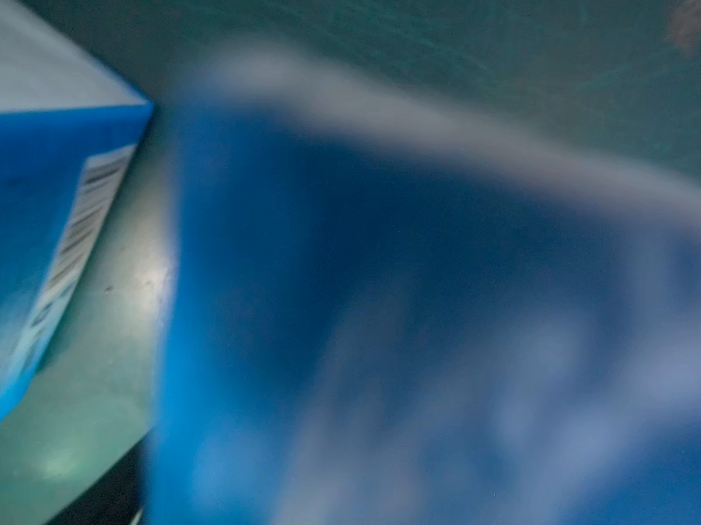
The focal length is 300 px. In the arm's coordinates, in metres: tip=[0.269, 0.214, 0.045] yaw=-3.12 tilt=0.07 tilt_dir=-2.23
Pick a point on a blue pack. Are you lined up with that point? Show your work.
Blue pack: pixel (24, 124)
Where the gripper would land: (321, 346)
Gap right in the image ≈ -0.049 m
Gap up in the image ≈ 0.082 m
Image right, in the arm's axes = (cos(yaw), sin(yaw)) = (cos(-3.12), sin(-3.12)) = (-1.000, -0.022)
Image up, in the arm's axes = (-sin(yaw), cos(yaw)) = (0.022, -1.000)
Move = gap right × image right + gap up × image up = -0.049 × (-1.000, -0.022) + 0.082 × (0.022, -1.000) = (0.051, -0.081) m
Target = tip + move = (0.269, 0.214) + (0.051, -0.081) = (0.320, 0.133) m
Distance to move = √(0.051² + (-0.081)²) = 0.096 m
Lined up (within 0.02 m)? 0.096 ≥ 0.02, so no
